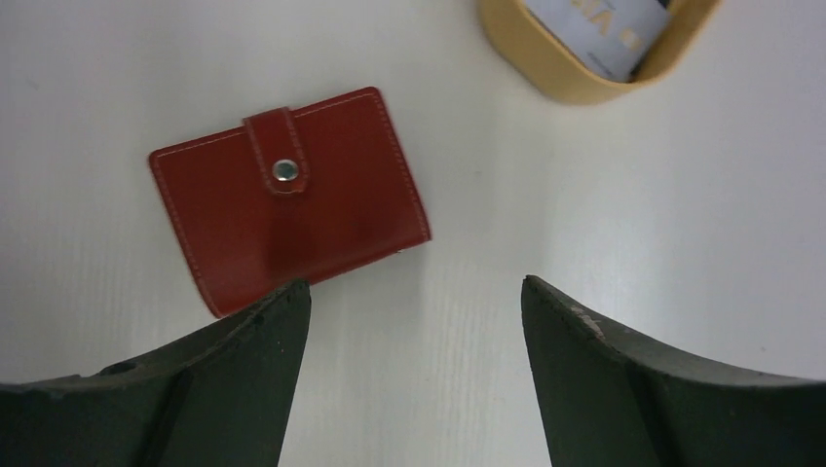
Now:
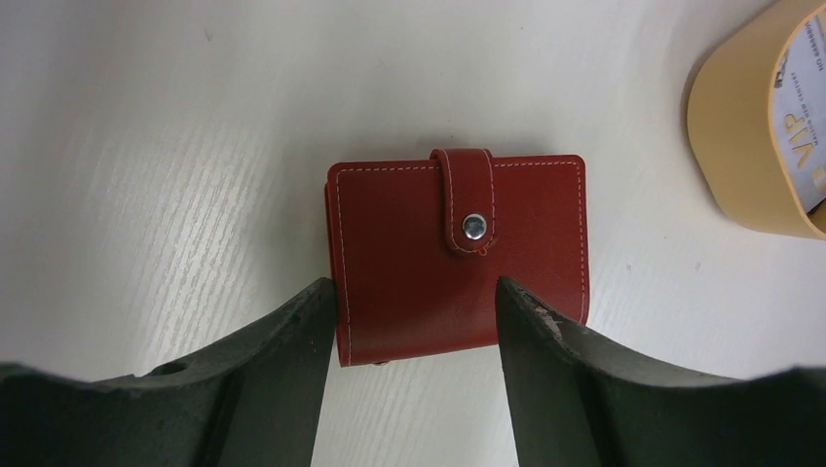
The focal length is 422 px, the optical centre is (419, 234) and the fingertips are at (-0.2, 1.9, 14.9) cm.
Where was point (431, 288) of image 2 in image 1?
[267, 231]
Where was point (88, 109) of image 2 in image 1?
out of view
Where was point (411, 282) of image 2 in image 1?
[247, 230]
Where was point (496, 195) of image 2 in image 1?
[300, 139]
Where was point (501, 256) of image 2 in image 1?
[321, 189]
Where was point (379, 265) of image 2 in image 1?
[214, 223]
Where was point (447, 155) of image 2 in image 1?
[249, 120]
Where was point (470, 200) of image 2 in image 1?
[276, 150]
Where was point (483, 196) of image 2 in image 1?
[287, 143]
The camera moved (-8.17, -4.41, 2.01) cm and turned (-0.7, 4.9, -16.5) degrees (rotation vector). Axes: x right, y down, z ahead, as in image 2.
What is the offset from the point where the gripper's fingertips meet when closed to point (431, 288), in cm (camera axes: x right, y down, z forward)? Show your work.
In image 1: (267, 231)
Lens distortion: small
With the camera's turn undone = (267, 231) rotated by (0.7, -4.9, 16.5) degrees = (233, 176)
Parallax in x = 233 - 431 = -198 px
Pixels from centre = 233 - 419 = -186 px
Depth = (focal length × move right - pixels from centre × move ahead) / parallax = (422 × (-8.17) - (-186) × 2.01) / (-198) = (-3447.74 - (-373.86)) / (-198) = -3073.88 / (-198) = 15.5 cm
Right of the camera = (x - centre x) × depth / focal length = (431 - 419) × 15.5 / 422 = 0.4 cm
Down from the camera = (y - centre y) × depth / focal length = (288 - 234) × 15.5 / 422 = 2.0 cm
Offset = (right, down, depth) - fingertips = (0.4, 2.0, 15.5) - (-0.2, 1.9, 14.9) = (0.6, 0.1, 0.6) cm
If I closed now, would that point be between the fingertips? yes
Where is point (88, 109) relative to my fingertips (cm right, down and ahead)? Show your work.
In image 1: out of view, so can't triangulate
Depth by eye ≈ 13.9 cm
Right of the camera ≈ -11.1 cm
Down from the camera ≈ -4.2 cm
Offset = (right, down, depth) - fingertips = (-11.1, -4.2, 13.9) - (-0.2, 1.9, 14.9) = (-10.9, -6.1, -1.0) cm
If I closed now, would that point be between the fingertips? no
